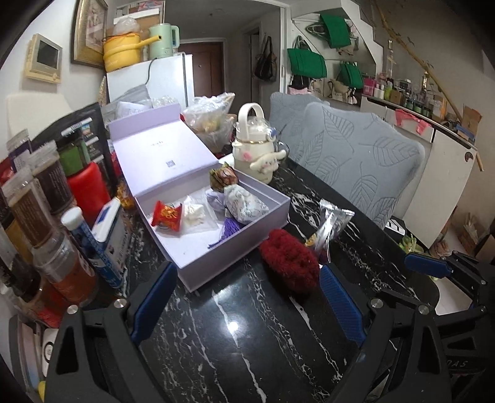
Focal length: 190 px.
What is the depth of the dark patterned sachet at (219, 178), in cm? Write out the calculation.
Physical size ≈ 5.6 cm
Edge pixels: (209, 184), (234, 171)
Size in pixels = √((234 − 209)² + (184 − 171)²) = 28 px
Depth = focal length × physical size ÷ size in pixels = 190 × 5.6 ÷ 28 = 38.0 cm
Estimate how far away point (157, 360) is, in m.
0.162
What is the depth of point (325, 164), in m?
0.561
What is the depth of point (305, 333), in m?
0.197
